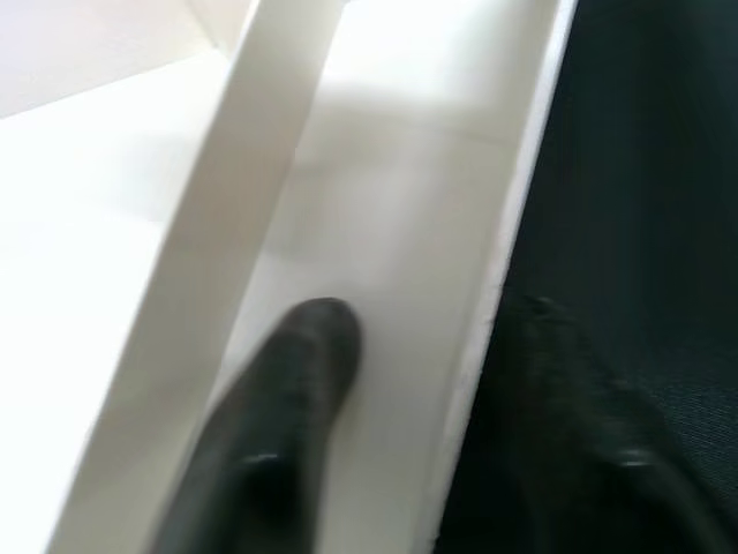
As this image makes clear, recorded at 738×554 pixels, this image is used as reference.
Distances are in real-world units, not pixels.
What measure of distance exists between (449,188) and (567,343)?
61mm

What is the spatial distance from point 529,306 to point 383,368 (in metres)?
0.04

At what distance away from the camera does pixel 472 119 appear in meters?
0.13

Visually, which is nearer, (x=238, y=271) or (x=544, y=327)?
(x=544, y=327)

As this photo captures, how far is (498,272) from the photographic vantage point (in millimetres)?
105

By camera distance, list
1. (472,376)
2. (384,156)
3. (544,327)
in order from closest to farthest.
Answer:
1. (544,327)
2. (472,376)
3. (384,156)

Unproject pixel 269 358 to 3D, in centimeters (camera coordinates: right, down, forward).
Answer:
(-1.6, 1.2, 6.8)

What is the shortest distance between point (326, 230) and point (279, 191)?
0.02 metres

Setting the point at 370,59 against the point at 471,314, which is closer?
the point at 471,314

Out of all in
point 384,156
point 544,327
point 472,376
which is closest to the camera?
point 544,327

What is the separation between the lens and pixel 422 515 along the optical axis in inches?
3.24

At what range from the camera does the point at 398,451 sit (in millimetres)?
93

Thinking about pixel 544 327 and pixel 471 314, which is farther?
pixel 471 314

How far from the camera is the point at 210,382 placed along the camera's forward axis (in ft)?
0.37

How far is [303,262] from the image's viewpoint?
0.395 feet

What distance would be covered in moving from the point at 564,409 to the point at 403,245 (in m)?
0.06

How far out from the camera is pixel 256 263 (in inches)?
4.78

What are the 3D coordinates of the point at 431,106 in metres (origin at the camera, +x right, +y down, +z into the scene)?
(0.015, -0.048, 0.130)

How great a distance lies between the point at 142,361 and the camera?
8.8 centimetres

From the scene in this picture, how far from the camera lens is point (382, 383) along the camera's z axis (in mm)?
102

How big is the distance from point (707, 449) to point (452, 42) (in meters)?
0.12

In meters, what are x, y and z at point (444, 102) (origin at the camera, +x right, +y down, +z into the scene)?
(0.019, -0.049, 0.130)

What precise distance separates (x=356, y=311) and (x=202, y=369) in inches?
1.52
